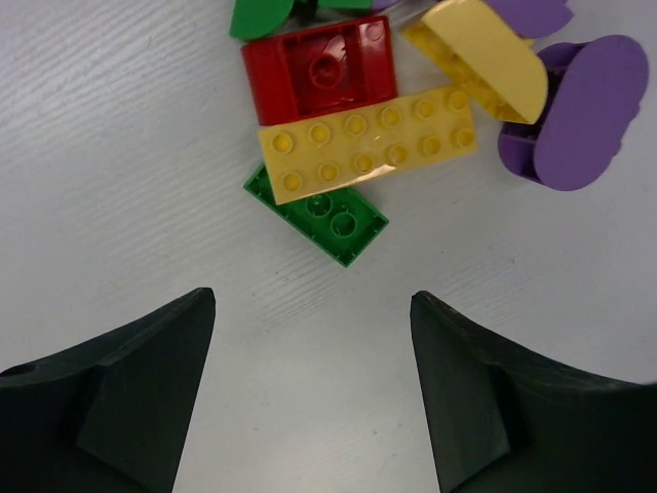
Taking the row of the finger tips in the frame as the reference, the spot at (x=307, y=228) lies above it.
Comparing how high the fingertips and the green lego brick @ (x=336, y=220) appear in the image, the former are lower.
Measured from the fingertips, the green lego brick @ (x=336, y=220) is 5.6 centimeters away.
